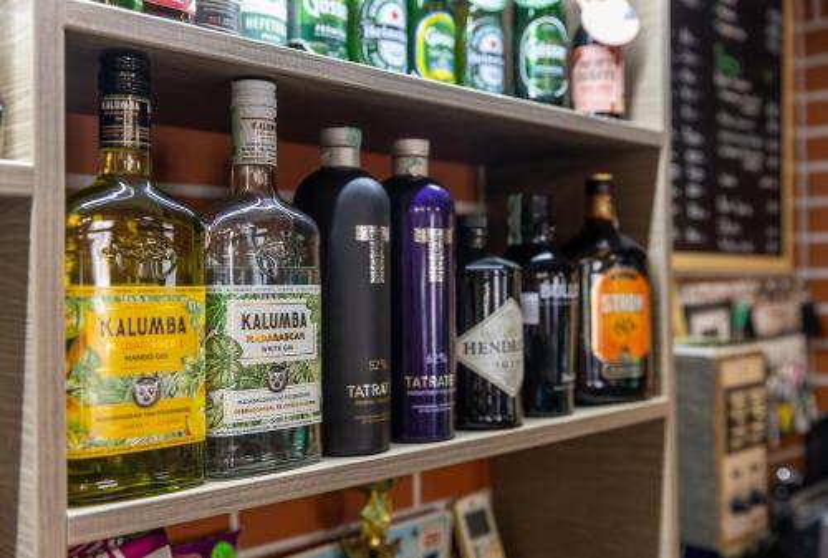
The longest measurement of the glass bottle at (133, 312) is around 314 mm.
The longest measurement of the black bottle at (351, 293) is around 264 mm.
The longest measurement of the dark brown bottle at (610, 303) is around 230 mm.
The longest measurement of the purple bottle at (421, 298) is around 259 mm.
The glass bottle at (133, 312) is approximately 96 mm in width.
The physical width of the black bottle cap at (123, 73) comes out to 33 mm.
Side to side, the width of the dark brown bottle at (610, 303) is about 72 mm.
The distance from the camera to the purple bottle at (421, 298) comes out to 1145 mm.
